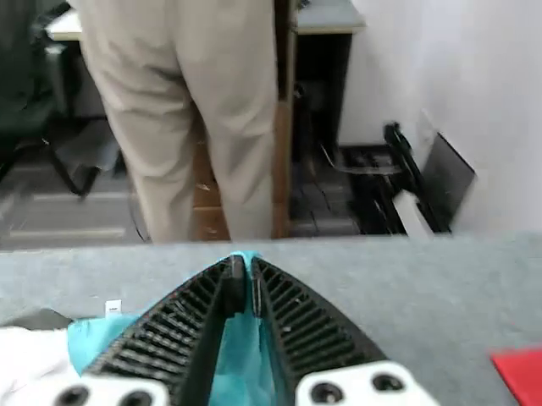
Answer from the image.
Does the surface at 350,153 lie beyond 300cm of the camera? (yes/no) no
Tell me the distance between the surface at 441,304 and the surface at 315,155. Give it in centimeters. 136.1cm
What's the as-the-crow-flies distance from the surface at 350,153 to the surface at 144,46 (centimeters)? 117.1cm
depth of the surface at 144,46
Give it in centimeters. 62.3cm
